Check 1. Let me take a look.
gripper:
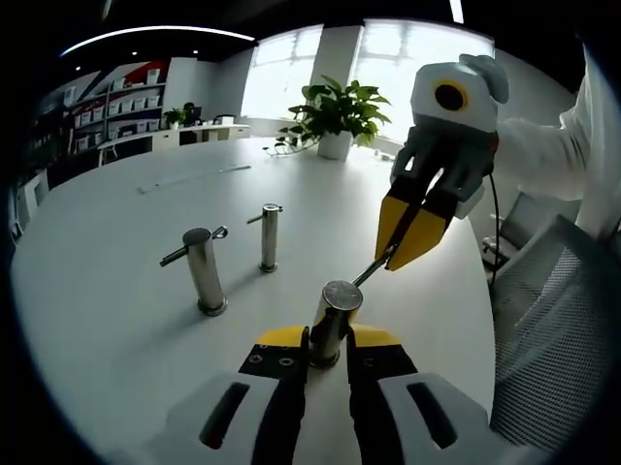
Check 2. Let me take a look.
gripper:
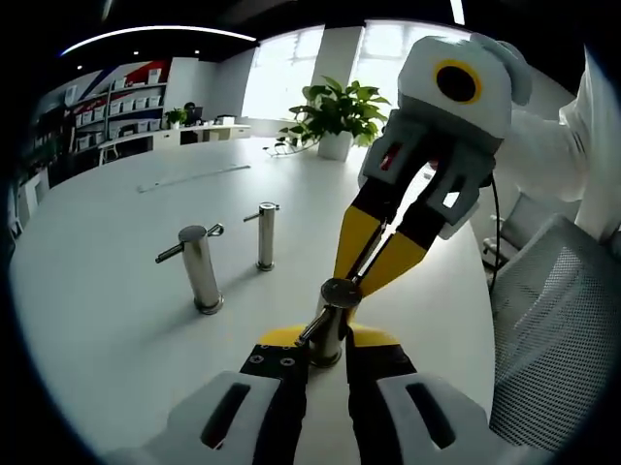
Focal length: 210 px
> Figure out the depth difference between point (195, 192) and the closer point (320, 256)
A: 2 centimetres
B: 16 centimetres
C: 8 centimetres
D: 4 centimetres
C
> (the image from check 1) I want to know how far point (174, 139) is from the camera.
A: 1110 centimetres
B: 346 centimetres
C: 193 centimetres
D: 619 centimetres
C
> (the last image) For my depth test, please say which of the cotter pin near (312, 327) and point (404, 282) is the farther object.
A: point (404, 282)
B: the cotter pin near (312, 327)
A
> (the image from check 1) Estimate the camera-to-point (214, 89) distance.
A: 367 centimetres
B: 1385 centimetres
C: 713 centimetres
A
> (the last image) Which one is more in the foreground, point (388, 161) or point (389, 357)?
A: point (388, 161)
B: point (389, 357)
B
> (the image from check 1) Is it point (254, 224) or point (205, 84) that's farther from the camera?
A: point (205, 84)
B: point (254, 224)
A
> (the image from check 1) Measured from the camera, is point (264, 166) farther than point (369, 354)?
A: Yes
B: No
A
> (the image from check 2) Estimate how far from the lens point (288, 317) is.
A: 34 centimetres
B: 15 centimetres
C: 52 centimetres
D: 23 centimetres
B
